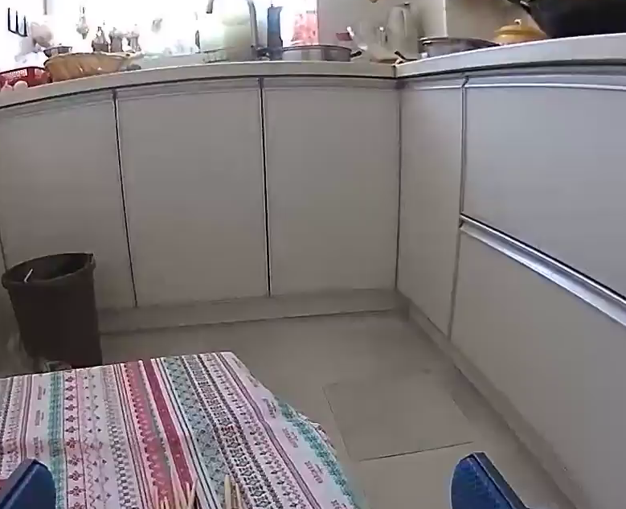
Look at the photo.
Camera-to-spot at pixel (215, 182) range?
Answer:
The depth is 1.36 metres.
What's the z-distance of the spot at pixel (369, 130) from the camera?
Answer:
About 1.40 metres.
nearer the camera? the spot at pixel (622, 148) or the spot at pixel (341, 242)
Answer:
The spot at pixel (622, 148).
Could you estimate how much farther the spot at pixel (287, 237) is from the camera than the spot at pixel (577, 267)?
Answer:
The spot at pixel (287, 237) is 0.73 metres farther back.
